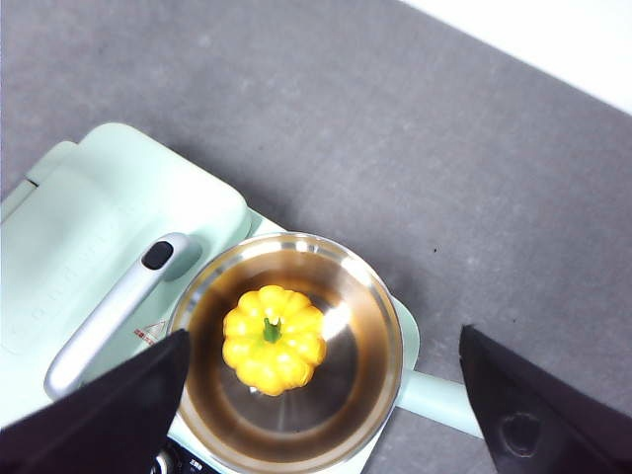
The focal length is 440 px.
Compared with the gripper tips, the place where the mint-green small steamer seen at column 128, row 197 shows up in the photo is higher.
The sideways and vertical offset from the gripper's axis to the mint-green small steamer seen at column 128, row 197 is 164 mm to the left and 34 mm down.
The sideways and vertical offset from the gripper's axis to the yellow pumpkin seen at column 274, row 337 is 37 mm to the left and 113 mm down.
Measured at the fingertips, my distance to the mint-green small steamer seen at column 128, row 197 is 306 mm.
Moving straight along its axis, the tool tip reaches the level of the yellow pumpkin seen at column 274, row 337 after 170 mm.
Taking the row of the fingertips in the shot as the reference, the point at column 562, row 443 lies below it.
